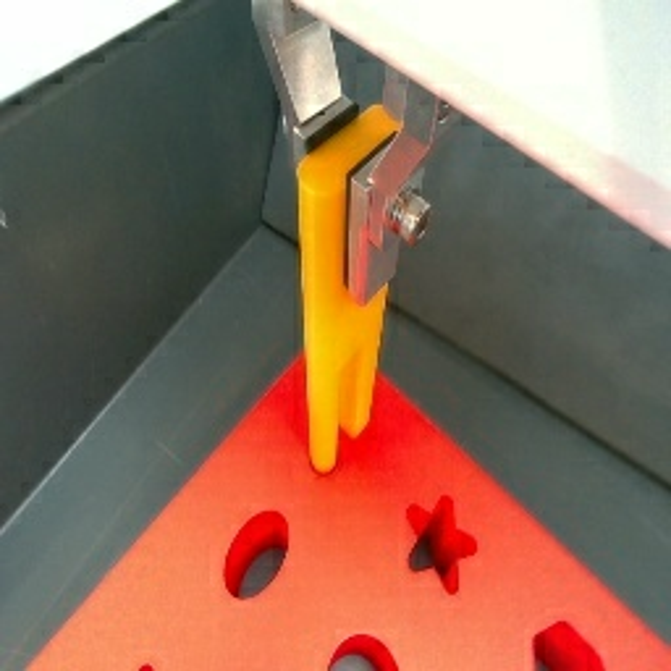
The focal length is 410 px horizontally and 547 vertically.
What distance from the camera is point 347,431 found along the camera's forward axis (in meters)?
0.234

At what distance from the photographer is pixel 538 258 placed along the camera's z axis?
300 millimetres

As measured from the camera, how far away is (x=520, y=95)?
65 mm

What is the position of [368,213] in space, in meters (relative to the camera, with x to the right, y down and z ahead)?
(0.011, -0.026, 0.115)

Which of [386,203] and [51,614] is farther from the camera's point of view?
[51,614]

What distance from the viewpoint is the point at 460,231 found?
12.64 inches

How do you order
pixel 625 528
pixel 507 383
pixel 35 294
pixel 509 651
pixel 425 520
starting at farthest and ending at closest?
1. pixel 507 383
2. pixel 625 528
3. pixel 35 294
4. pixel 425 520
5. pixel 509 651

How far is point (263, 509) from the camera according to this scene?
216 millimetres

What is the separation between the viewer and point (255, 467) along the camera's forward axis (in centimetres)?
22.7

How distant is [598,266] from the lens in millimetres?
285

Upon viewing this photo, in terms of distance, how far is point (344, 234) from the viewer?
126 mm

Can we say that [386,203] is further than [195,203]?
No

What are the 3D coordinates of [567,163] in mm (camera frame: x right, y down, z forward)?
(39, -21, 65)

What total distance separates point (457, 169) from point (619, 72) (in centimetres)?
27.5

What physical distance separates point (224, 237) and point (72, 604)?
0.743 feet

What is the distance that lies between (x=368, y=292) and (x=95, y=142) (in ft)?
0.698

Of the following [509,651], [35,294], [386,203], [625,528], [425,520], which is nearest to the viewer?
[386,203]

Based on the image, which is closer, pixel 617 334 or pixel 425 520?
pixel 425 520

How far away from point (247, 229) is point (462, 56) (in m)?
0.329

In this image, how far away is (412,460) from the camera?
233 millimetres

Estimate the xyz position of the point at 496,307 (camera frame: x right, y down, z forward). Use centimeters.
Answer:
(13.0, -1.6, 31.4)

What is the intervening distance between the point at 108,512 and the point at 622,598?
32.4 centimetres

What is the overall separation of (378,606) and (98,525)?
180mm
